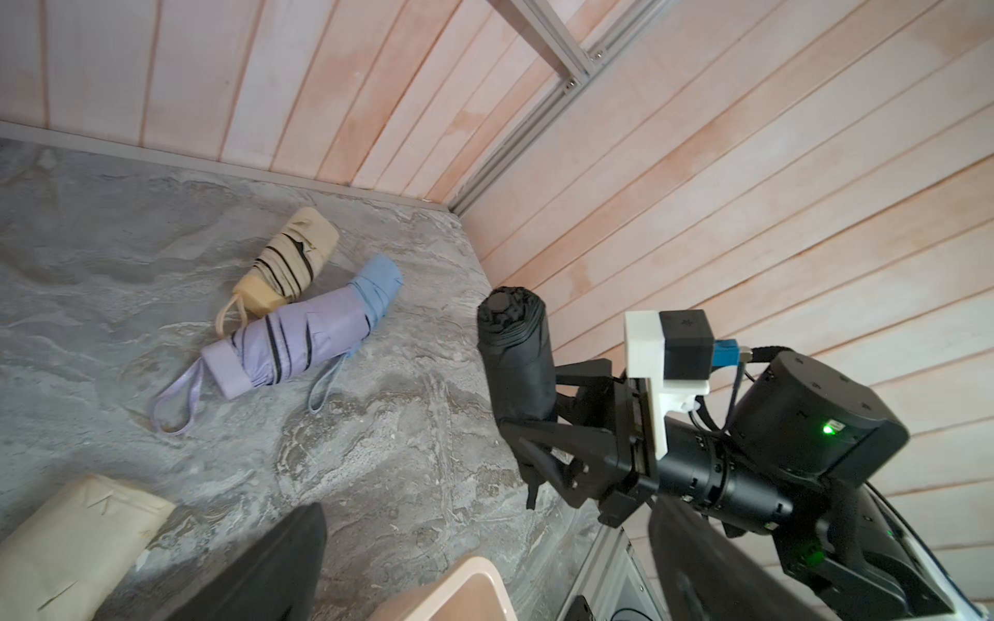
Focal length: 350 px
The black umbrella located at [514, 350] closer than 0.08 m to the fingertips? No.
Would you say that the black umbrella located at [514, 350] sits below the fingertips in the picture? No.
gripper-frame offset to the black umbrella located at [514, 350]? Right: 0.017 m, then down: 0.032 m, then forward: 0.130 m.
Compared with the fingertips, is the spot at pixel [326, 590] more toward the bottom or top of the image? Bottom.
